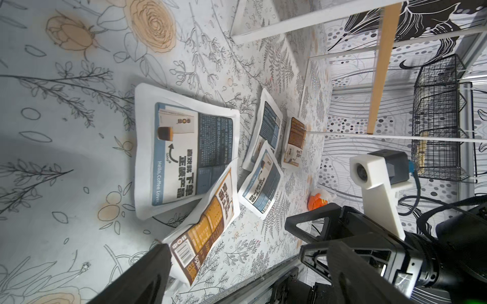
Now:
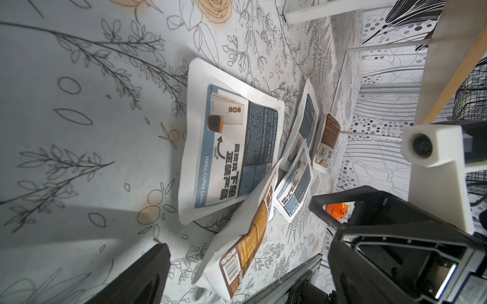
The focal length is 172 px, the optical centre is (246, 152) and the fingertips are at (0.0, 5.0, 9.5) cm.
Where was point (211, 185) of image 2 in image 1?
[166, 186]
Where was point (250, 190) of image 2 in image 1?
[208, 188]
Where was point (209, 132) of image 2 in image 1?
[159, 141]
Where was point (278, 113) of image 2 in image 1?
[233, 120]
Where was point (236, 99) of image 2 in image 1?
[184, 112]
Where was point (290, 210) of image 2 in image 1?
[261, 208]
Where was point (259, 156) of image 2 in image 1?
[215, 159]
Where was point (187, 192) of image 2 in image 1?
[143, 192]
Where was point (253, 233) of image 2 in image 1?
[203, 223]
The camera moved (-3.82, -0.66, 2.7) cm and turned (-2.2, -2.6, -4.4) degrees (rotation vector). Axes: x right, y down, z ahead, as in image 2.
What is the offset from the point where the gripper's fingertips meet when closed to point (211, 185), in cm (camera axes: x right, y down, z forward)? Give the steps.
Match in image 1: (166, 186)
Lens distortion: small
Corrected for the turn = (166, 186) rotated by (2.2, 2.6, 4.4) degrees = (174, 173)
Disparity in x = 174 − 211 = -37 px
Pixels from centre = 174 − 246 = -72 px
Depth = (focal length × move right − pixels from centre × move ahead) ÷ disparity = (172 × (-3.82) − (-72) × 2.7) ÷ (-37) = (-657.04 − (-194.4)) ÷ (-37) = -462.64 ÷ (-37) = 12.5 cm
Right of the camera = (x − centre x) × depth ÷ focal length = (211 − 246) × 12.5 ÷ 172 = -2.5 cm
Down from the camera = (y − centre y) × depth ÷ focal length = (185 − 152) × 12.5 ÷ 172 = 2.4 cm
From the fingertips = (right, down, depth) − fingertips = (-2.5, 2.4, 12.5) − (0.0, 5.0, 9.5) = (-2.5, -2.6, 3.0) cm
Between the fingers? no
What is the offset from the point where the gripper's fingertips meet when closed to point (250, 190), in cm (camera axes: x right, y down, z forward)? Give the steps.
Match in image 1: (208, 188)
Lens distortion: small
Corrected for the turn = (208, 188) rotated by (2.2, 2.6, 4.4) degrees = (214, 178)
Disparity in x = 214 − 250 = -36 px
Pixels from centre = 214 − 246 = -32 px
Depth = (focal length × move right − pixels from centre × move ahead) ÷ disparity = (172 × (-3.82) − (-32) × 2.7) ÷ (-36) = (-657.04 − (-86.4)) ÷ (-36) = -570.64 ÷ (-36) = 15.9 cm
Right of the camera ≈ 0.4 cm
Down from the camera ≈ 3.2 cm
From the fingertips = (right, down, depth) − fingertips = (0.4, 3.2, 15.9) − (0.0, 5.0, 9.5) = (0.4, -1.8, 6.4) cm
Between the fingers? no
